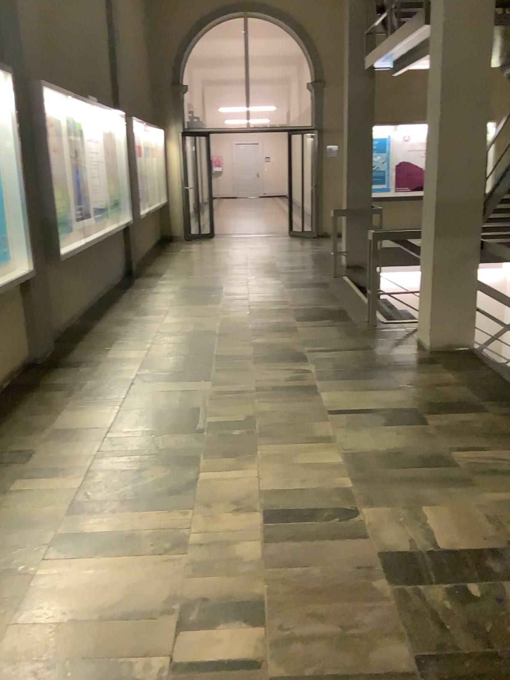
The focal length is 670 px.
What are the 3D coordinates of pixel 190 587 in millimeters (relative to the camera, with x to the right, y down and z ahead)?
(-239, 916, 2502)

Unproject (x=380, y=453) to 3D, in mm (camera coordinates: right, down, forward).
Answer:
(675, 610, 3600)

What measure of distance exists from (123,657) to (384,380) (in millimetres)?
3018

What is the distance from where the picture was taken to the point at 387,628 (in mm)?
2230

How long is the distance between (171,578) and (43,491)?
39.8 inches

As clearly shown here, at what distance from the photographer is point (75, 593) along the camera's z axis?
2474mm

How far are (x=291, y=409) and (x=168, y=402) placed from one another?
2.69 ft

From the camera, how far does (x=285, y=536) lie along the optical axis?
283cm

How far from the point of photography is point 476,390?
4.52 metres

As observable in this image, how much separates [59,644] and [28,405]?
2.45 metres

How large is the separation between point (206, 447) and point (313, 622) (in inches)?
62.5

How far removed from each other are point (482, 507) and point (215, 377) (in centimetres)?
233

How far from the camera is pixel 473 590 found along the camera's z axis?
242 centimetres

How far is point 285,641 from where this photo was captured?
2.19 m

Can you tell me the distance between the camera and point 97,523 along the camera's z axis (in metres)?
2.97

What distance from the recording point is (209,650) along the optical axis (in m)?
2.16

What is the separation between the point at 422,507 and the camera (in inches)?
119

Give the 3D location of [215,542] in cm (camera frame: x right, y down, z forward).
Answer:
(-16, 84, 280)
